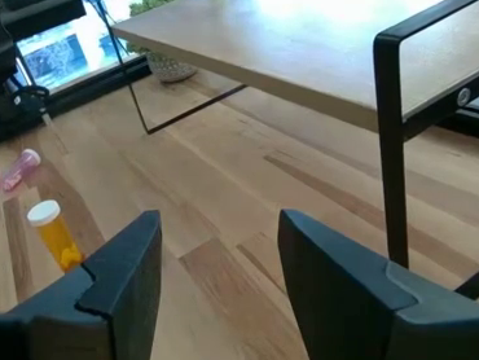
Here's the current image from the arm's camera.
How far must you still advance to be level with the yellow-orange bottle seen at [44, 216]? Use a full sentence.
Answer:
Depth-wise, along the approach, the yellow-orange bottle seen at [44, 216] lies in front of the fingers by 21 cm.
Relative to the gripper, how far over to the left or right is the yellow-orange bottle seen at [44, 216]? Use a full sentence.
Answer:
With respect to the gripper tips, the lateral displacement of the yellow-orange bottle seen at [44, 216] is 13 cm left.
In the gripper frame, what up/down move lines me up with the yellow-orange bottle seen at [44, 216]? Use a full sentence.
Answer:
The gripper's vertical error to the yellow-orange bottle seen at [44, 216], expressed in its own frame, is 11 cm down.
